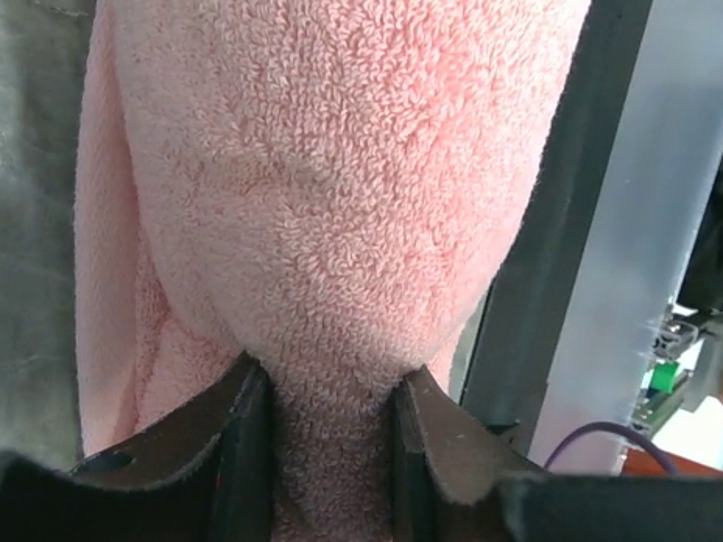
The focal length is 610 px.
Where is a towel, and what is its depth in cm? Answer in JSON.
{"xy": [326, 81], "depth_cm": 9.4}
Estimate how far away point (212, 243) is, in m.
0.112
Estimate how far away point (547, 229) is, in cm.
35.5
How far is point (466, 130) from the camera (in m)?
0.102
